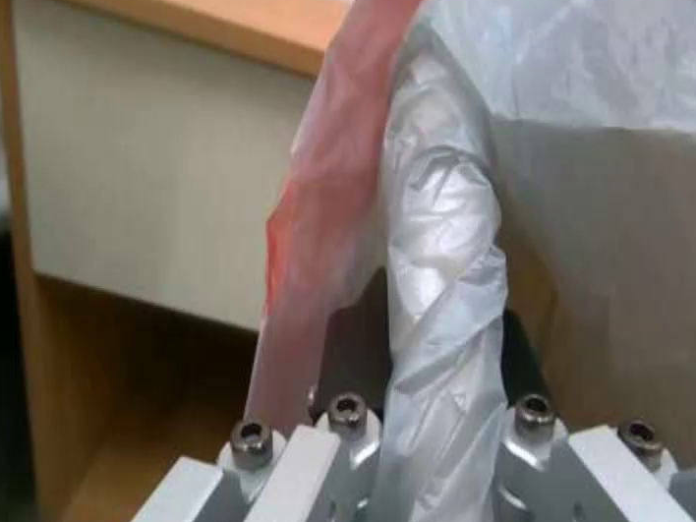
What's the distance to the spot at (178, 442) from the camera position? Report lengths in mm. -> ~536 millimetres
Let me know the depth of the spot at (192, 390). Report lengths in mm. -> ~599 millimetres
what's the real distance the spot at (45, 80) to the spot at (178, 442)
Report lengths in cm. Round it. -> ~33 centimetres
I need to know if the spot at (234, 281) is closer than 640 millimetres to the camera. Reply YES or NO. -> YES
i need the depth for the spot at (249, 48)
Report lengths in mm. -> ~281 millimetres
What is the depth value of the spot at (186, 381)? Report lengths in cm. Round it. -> ~60 centimetres
